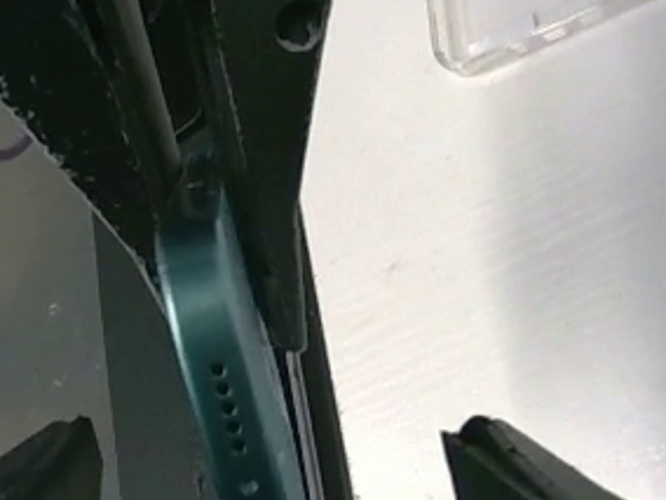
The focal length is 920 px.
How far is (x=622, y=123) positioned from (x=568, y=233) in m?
0.043

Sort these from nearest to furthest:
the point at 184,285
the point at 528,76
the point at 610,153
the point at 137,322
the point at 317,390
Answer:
the point at 184,285 → the point at 610,153 → the point at 528,76 → the point at 317,390 → the point at 137,322

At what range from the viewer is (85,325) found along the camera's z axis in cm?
54.1

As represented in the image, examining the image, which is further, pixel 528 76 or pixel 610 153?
pixel 528 76

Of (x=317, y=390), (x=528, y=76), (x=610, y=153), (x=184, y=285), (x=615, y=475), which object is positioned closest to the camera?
(x=184, y=285)

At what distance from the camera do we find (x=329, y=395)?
41.4cm

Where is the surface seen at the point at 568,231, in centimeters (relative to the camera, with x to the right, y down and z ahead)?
(8.6, -0.6, 34.1)

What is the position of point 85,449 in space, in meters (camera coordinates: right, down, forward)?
(-0.037, 0.030, 0.134)

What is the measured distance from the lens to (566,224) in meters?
0.342

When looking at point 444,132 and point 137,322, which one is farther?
point 137,322

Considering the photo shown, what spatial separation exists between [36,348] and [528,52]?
1.201 feet

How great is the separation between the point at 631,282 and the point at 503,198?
0.064m

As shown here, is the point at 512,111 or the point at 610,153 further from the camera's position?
the point at 512,111

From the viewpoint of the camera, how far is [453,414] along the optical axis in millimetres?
359

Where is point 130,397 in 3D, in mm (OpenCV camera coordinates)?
(-113, 82, 500)

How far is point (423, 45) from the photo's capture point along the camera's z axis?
0.401 m

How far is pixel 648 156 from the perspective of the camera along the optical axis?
12.81 inches

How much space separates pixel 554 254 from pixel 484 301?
34 mm

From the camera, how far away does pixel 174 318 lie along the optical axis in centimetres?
10.2

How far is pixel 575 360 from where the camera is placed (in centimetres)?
32.9

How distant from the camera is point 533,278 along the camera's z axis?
1.137 feet

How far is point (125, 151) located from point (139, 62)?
0.045 feet

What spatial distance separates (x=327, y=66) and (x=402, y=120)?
0.190 feet
